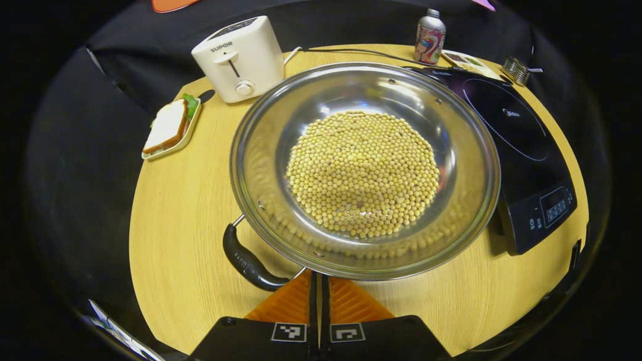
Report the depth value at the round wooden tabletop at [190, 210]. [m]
About 0.241 m.

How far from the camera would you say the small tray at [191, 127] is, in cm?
30.7 cm.

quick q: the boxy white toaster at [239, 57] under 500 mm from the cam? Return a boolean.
true

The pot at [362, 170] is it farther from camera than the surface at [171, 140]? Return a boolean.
false

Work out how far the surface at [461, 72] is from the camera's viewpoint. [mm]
240 mm.

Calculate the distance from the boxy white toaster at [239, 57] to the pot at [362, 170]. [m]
0.269 m

